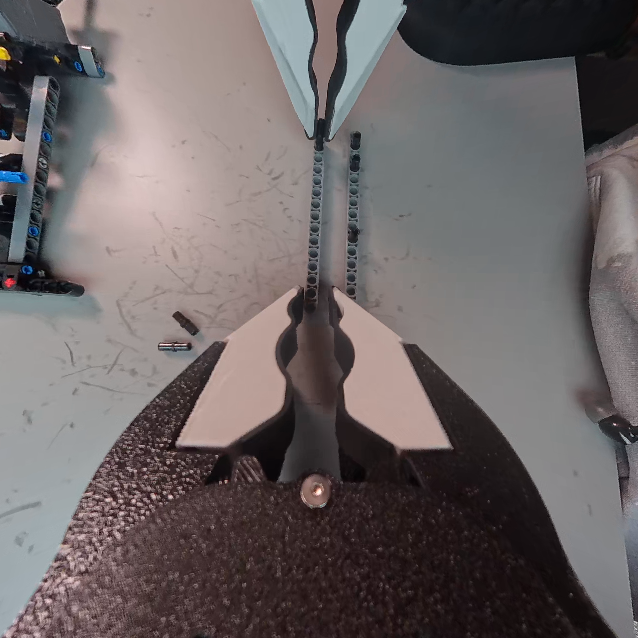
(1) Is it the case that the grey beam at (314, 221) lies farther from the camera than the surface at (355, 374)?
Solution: Yes
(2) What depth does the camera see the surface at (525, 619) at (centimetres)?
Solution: Somewhere near 3.8 cm.
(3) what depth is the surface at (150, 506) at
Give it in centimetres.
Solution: 5.3 cm or so.
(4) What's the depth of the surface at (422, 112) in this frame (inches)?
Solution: Roughly 7.4 in.
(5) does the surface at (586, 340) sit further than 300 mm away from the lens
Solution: No
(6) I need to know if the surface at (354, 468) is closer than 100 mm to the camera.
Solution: No
